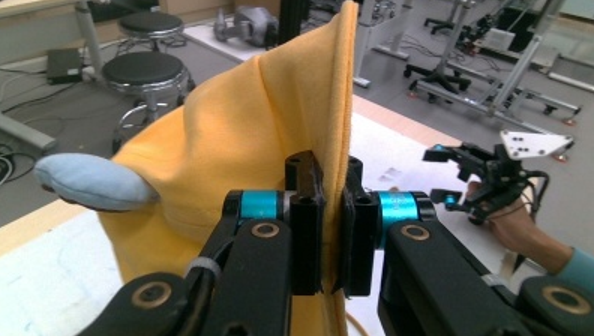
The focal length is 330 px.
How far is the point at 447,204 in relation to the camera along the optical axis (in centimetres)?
44.4

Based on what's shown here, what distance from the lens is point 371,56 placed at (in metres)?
2.725

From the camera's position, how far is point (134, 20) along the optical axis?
5.297 ft

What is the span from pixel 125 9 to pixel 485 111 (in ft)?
8.633

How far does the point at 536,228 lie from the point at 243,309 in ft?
1.802

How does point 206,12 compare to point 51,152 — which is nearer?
point 51,152

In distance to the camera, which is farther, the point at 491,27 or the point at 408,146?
the point at 491,27

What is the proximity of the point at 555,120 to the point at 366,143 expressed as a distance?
216.3 cm

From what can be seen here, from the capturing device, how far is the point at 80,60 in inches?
79.31

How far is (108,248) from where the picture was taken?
0.425 metres

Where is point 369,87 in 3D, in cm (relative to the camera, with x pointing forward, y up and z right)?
(227.3, 56.0, 50.6)

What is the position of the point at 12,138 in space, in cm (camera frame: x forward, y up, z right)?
(144.6, 13.4, -130.1)

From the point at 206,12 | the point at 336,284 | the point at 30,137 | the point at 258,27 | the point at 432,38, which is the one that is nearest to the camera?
the point at 336,284

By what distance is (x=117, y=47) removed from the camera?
2351 mm

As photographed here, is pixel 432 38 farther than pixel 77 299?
Yes

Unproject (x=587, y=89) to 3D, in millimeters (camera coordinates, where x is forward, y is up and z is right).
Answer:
(2615, 627, 2307)

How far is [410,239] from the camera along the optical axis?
69mm

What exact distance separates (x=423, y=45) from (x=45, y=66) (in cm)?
302.4

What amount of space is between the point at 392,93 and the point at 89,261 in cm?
214.7

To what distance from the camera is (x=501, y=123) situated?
6.848 ft

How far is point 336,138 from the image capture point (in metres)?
0.094

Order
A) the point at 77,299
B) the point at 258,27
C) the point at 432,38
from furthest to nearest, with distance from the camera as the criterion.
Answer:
the point at 432,38
the point at 258,27
the point at 77,299

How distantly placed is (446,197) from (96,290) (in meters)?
0.459
